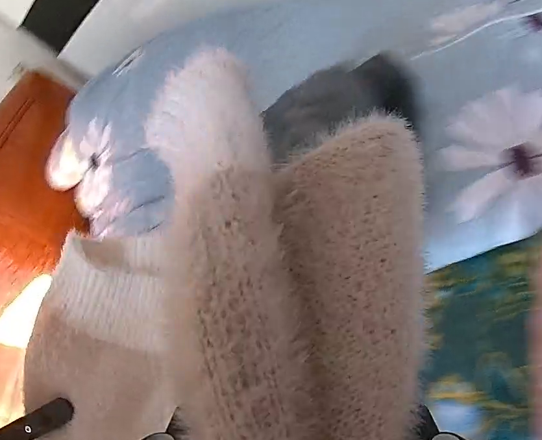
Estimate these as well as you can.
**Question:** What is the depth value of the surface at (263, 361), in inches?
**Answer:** About 2.9 in from the camera.

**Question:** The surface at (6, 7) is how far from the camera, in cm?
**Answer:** 142.5 cm from the camera.

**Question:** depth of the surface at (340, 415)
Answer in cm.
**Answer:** Close to 7.4 cm.

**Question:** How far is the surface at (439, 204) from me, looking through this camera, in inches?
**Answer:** Approximately 16.6 in.

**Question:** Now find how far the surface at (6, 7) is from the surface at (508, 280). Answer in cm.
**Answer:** approx 220.4 cm

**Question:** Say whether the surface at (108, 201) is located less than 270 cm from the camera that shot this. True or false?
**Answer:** true

